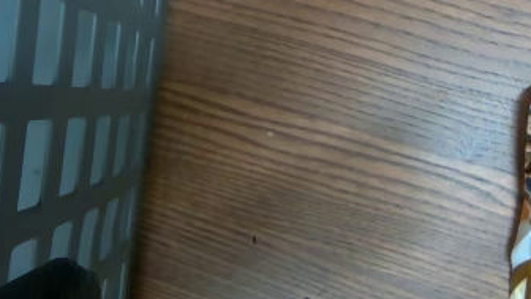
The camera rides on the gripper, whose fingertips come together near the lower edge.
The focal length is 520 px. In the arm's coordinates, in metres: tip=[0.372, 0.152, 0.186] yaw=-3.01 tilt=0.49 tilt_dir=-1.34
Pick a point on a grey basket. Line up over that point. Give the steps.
Grey basket: at (2, 62)
Going straight down, the gripper lands at: (351, 179)
Error right in the picture ≈ -0.092 m
Error up in the picture ≈ 0.047 m
Picture right, in the arm's axes = (cos(yaw), sin(yaw)) = (cos(-3.01), sin(-3.01)) = (-0.991, -0.131)
Picture up, in the arm's axes = (-sin(yaw), cos(yaw)) = (0.131, -0.991)
Move = error right × picture right + error up × picture up = -0.092 × (-0.991, -0.131) + 0.047 × (0.131, -0.991) = (0.097, -0.035) m
Goal = tip + move = (0.372, 0.152) + (0.097, -0.035) = (0.469, 0.117) m
Distance to move = √(0.097² + (-0.035)²) = 0.103 m
Lined up already (within 0.02 m)? 0.103 ≥ 0.02, so no
